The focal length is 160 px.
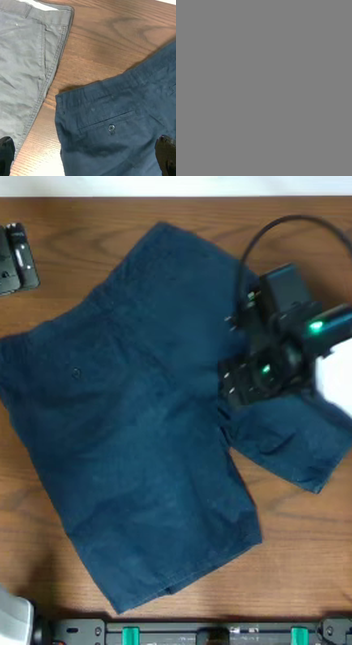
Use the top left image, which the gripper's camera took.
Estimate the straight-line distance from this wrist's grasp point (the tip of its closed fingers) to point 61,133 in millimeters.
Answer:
289

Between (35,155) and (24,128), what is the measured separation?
71 millimetres

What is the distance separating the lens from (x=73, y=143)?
36.6 cm

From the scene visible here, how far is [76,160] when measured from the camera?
1.163 ft

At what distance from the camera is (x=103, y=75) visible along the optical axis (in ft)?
1.324

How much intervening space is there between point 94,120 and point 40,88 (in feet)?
0.492

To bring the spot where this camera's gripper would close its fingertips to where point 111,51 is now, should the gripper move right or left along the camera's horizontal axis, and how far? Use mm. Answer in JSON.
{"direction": "right", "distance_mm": 62}

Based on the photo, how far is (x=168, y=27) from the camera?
0.422 m

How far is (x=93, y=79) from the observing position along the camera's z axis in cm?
40.2

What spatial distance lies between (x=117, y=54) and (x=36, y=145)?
302 millimetres

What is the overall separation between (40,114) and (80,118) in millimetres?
99

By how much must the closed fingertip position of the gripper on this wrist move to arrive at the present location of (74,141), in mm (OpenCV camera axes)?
(-30, 90, 274)

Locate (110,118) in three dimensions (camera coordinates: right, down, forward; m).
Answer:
(0.054, 0.074, 0.387)

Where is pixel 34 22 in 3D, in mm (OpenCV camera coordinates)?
(-132, -161, 386)

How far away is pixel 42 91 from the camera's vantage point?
379mm

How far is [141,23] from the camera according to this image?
424mm

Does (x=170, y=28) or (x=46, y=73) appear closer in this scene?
(x=46, y=73)

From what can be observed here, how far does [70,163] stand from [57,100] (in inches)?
5.83

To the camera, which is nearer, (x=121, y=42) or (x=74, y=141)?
(x=74, y=141)

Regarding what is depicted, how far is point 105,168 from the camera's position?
1.193 feet

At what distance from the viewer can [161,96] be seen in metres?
0.396

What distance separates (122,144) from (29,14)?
39.1 cm

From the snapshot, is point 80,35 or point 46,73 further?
point 80,35

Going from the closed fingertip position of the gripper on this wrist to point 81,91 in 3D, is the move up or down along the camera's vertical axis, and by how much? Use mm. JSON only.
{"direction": "up", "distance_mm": 25}

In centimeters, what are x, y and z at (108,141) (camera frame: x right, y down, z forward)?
(4.9, 12.7, 37.9)
